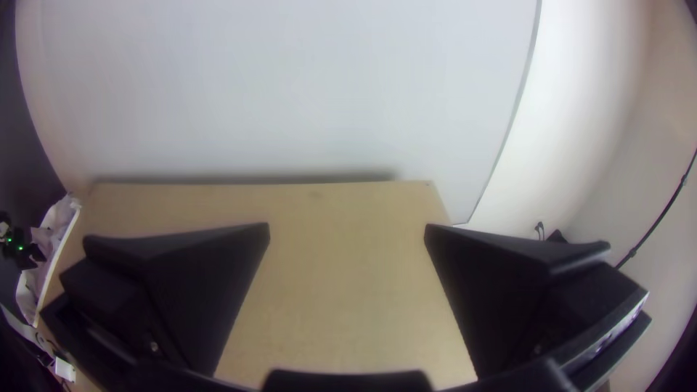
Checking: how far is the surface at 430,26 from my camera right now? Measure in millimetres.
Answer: The depth is 495 mm.
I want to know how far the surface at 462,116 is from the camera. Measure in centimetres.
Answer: 65.6 cm.
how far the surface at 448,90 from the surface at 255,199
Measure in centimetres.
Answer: Roughly 57.3 cm.
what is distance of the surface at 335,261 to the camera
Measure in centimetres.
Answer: 46.4 cm.
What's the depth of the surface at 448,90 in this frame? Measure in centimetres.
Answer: That's 60.4 cm.
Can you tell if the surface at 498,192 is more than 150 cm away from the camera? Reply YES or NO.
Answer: NO.
